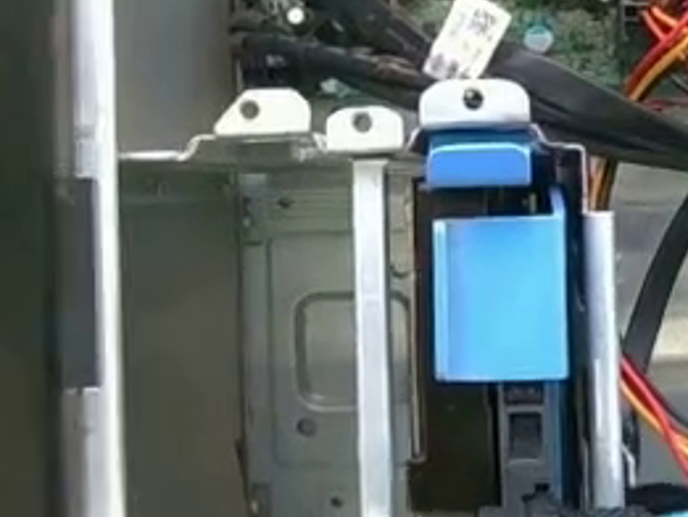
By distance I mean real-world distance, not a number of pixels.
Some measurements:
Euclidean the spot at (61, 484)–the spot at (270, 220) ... 0.171 m
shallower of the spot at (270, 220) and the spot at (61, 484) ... the spot at (61, 484)
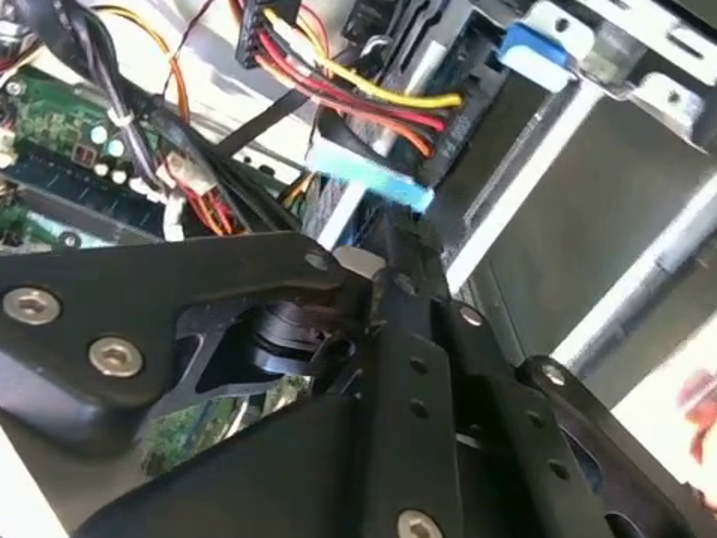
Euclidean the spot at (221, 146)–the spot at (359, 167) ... 0.127 m
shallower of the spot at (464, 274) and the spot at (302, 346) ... the spot at (302, 346)
